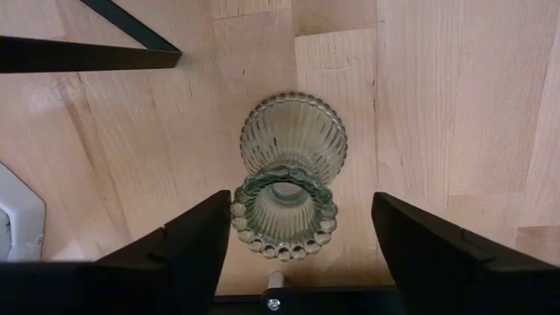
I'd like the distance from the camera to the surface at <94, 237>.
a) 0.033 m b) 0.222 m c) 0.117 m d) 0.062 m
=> b
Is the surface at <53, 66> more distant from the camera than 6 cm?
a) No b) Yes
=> b
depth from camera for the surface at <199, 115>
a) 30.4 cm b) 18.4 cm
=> b
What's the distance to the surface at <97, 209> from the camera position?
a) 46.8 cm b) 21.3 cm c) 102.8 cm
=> b
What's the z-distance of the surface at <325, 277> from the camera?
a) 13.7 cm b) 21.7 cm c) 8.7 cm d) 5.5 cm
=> b
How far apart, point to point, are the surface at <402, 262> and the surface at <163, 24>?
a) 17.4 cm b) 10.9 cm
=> a
